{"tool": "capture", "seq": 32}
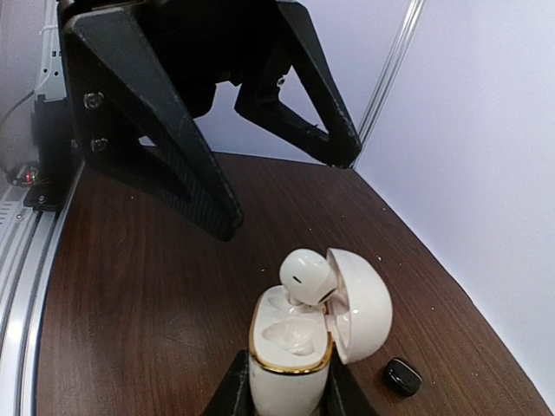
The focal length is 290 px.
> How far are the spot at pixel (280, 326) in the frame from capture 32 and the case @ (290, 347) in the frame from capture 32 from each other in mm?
around 8 mm
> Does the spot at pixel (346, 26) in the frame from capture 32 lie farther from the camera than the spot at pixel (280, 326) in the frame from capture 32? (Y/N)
Y
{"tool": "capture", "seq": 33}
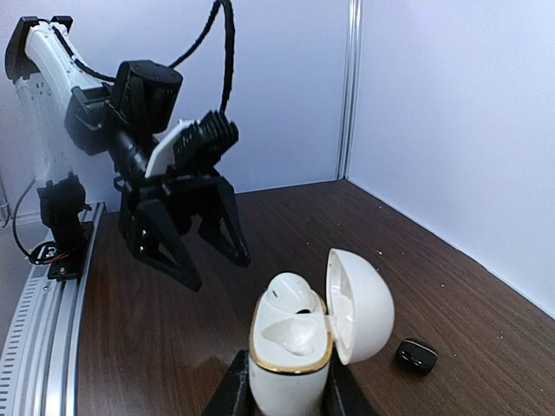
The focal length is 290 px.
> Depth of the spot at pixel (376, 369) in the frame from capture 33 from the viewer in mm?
around 308 mm
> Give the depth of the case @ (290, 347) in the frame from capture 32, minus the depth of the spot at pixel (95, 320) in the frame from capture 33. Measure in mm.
-268 mm
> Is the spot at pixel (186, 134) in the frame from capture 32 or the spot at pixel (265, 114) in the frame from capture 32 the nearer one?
the spot at pixel (186, 134) in the frame from capture 32
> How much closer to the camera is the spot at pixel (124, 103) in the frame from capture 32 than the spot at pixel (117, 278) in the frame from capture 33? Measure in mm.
358 mm
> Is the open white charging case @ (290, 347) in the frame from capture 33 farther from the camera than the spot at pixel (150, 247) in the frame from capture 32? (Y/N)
N
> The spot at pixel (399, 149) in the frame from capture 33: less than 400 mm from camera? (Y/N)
N
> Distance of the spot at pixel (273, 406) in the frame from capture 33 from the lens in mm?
around 65 mm
